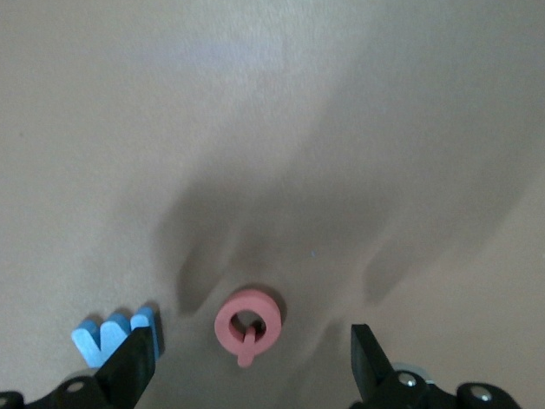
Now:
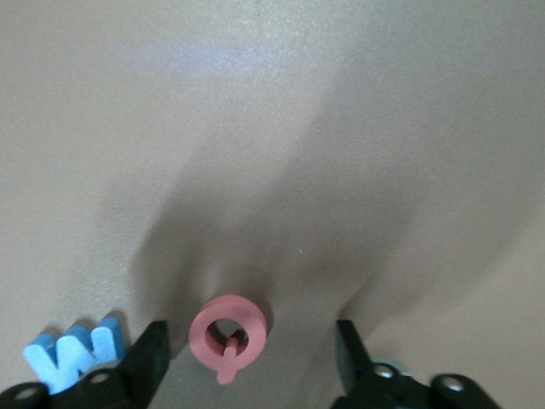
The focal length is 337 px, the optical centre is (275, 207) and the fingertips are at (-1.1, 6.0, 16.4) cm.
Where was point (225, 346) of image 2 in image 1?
[245, 334]
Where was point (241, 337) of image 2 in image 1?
[259, 326]
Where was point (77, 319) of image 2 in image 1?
[116, 308]
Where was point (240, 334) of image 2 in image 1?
[258, 323]
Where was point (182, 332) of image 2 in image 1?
[207, 321]
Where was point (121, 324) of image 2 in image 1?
[156, 313]
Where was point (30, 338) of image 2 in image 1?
[75, 323]
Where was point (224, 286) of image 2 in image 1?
[243, 282]
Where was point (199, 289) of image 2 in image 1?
[220, 283]
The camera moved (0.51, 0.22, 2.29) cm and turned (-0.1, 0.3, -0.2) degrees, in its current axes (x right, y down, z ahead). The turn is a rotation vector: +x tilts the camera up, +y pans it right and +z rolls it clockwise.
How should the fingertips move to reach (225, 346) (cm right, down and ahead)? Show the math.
Same point in image 1: (245, 334)
Lens distortion: small
Without the rotation = (245, 334) rotated by (0.1, -0.3, 0.2) degrees = (243, 333)
Shift in x = 243 - 225 = 18 px
Pixels from centre = 243 - 275 = -32 px
Depth = (focal length * move right - pixels from centre * move ahead) / shift = (337 * 0.51 - (-32) * 2.29) / 18 = (171.87 - (-73.28)) / 18 = 245.15 / 18 = 13.6 cm
Right of the camera = (x - centre x) * depth / focal length = (225 - 275) * 13.6 / 337 = -2.0 cm
Down from the camera = (y - centre y) * depth / focal length = (346 - 207) * 13.6 / 337 = 5.6 cm
Offset = (right, down, depth) - fingertips = (-2.0, 5.6, 13.6) - (-1.1, 6.0, 16.4) = (-0.9, -0.4, -2.8) cm
Between the fingers? maybe
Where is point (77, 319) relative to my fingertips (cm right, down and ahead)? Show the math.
Same point in image 1: (116, 308)
Lens distortion: small
Without the rotation = (116, 308) rotated by (0.1, -0.3, 0.2) degrees = (114, 307)
Shift in x = 114 - 77 = 37 px
Pixels from centre = 114 - 275 = -161 px
Depth = (focal length * move right - pixels from centre * move ahead) / shift = (337 * 0.51 - (-161) * 2.29) / 37 = (171.87 - (-368.69)) / 37 = 540.56 / 37 = 14.6 cm
Right of the camera = (x - centre x) * depth / focal length = (77 - 275) * 14.6 / 337 = -8.6 cm
Down from the camera = (y - centre y) * depth / focal length = (319 - 207) * 14.6 / 337 = 4.9 cm
Offset = (right, down, depth) - fingertips = (-8.6, 4.9, 14.6) - (-1.1, 6.0, 16.4) = (-7.5, -1.1, -1.8) cm
Between the fingers? no
